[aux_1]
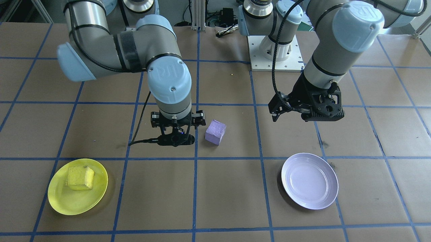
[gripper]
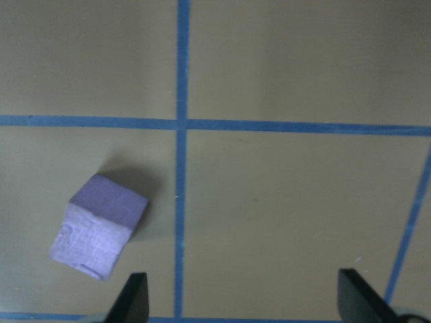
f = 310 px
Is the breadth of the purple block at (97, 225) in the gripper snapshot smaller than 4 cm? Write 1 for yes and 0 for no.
0

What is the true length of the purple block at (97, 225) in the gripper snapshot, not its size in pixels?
8.3 cm

